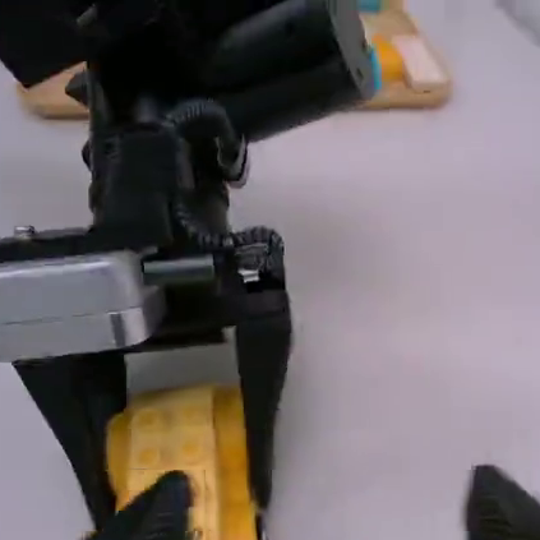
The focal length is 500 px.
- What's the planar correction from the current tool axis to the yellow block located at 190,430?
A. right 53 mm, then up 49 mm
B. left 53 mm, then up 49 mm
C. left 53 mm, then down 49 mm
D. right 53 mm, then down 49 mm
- C
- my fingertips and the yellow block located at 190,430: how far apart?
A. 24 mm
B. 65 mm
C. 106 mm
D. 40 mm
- C
